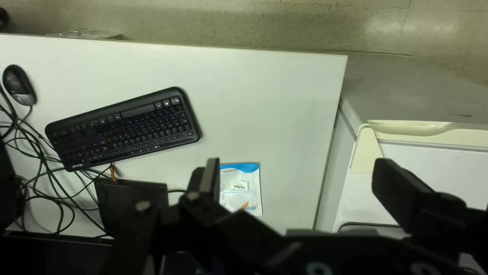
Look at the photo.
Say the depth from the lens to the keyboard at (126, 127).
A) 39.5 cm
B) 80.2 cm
B
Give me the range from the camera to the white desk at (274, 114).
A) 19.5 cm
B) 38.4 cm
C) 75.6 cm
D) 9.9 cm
C
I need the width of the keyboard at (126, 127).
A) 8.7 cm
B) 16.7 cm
B
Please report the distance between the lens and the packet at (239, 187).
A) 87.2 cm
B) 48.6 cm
A
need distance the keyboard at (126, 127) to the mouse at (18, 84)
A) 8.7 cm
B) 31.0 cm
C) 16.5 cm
B
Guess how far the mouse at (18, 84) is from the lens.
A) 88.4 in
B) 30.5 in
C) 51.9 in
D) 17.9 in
B
